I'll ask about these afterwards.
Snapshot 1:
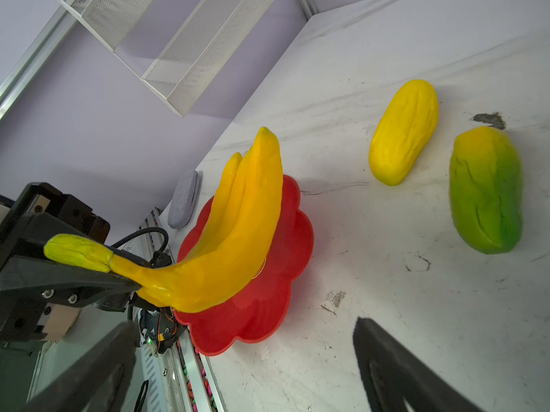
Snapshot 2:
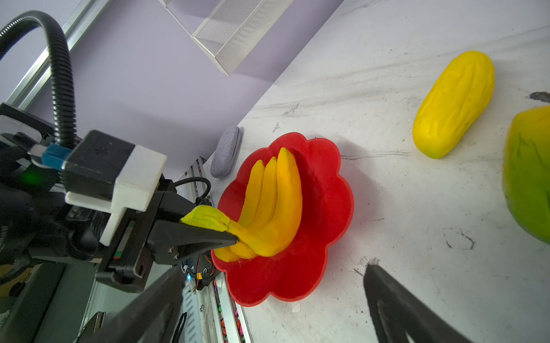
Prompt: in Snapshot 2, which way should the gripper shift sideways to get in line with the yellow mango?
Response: Right.

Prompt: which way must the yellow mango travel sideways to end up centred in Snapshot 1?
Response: Left.

